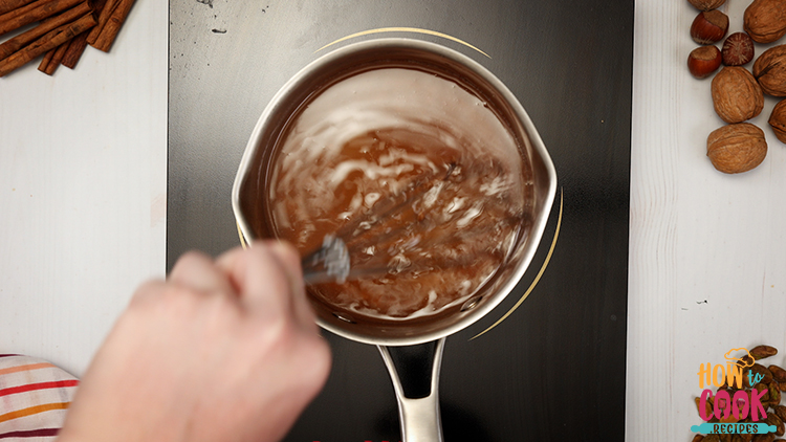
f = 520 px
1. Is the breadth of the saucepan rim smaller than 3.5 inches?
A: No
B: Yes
A
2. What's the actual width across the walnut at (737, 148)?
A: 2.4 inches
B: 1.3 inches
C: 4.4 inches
B
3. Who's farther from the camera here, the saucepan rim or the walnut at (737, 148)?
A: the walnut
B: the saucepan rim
A
